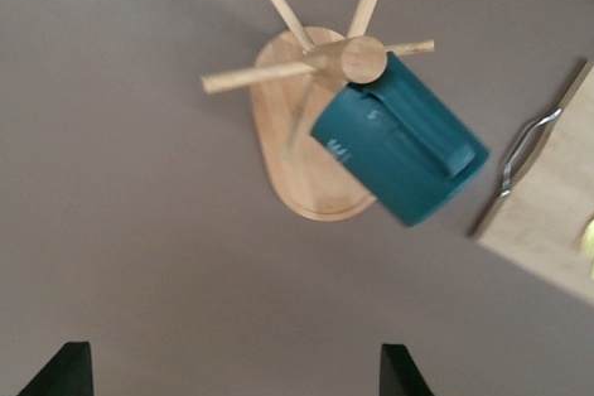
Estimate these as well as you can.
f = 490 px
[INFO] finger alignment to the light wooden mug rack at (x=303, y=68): 3.3 cm right, 12.3 cm up
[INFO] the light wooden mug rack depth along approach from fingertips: 14.5 cm
